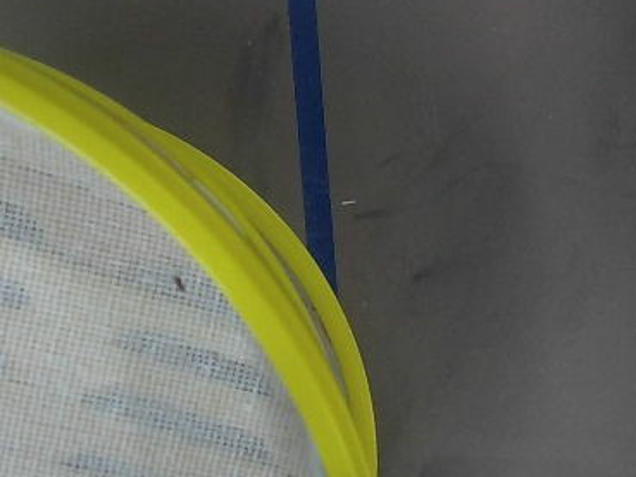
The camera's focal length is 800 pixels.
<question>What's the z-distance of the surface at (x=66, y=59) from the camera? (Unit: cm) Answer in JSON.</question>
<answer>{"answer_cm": 28.7}</answer>
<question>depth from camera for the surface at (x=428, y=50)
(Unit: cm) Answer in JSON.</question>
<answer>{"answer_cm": 29.8}</answer>
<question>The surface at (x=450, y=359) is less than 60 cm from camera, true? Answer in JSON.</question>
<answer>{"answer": true}</answer>
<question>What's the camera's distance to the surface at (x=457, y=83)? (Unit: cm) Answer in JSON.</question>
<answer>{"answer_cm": 29.9}</answer>
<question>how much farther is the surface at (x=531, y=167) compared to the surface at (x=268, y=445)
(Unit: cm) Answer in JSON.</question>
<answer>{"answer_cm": 13.7}</answer>
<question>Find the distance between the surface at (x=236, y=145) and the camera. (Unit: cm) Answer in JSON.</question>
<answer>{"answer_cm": 29.2}</answer>
